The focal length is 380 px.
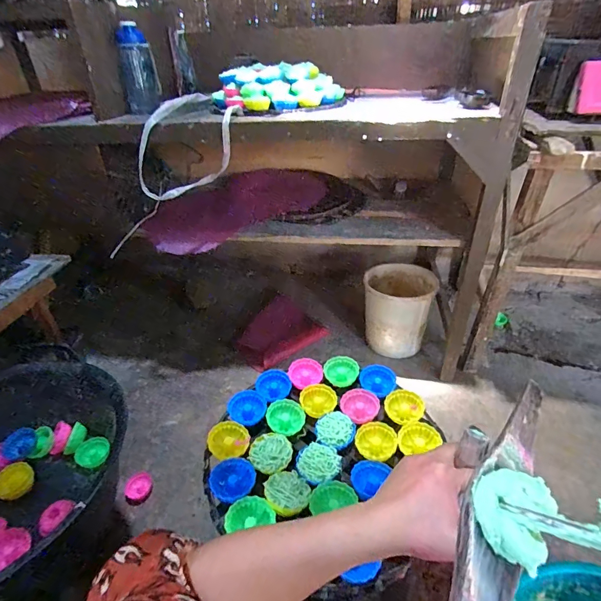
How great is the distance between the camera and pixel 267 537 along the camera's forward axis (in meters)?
0.332

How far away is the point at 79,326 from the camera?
47.85 inches

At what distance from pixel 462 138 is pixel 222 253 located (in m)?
0.868

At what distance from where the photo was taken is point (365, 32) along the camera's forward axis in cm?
127.9

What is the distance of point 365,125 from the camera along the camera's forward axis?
0.813 metres

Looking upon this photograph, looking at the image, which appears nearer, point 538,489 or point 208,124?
point 538,489

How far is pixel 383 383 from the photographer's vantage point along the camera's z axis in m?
0.674

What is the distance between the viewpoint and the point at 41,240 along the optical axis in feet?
3.509

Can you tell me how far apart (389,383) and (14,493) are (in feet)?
2.365

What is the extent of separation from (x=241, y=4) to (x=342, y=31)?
353mm

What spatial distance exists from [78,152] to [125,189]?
0.141 m

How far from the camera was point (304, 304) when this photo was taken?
1442 millimetres

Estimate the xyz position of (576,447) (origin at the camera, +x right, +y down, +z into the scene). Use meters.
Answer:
(0.713, 0.381, 0.992)

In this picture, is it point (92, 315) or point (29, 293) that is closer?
point (29, 293)

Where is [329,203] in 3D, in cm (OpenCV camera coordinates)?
(9.2, -30.5, 120.4)

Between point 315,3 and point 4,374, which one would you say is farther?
point 315,3

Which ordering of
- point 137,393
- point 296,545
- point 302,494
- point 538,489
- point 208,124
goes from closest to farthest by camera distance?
1. point 538,489
2. point 296,545
3. point 302,494
4. point 208,124
5. point 137,393

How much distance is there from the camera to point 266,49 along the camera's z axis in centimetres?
137.5

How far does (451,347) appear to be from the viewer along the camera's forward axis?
3.702ft

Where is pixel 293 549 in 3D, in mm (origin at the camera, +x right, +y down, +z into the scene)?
(-6, 207, 319)

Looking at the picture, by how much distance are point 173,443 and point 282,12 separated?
1.428m

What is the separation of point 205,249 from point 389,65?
2.924 feet

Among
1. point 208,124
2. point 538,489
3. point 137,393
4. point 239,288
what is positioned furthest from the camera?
point 239,288
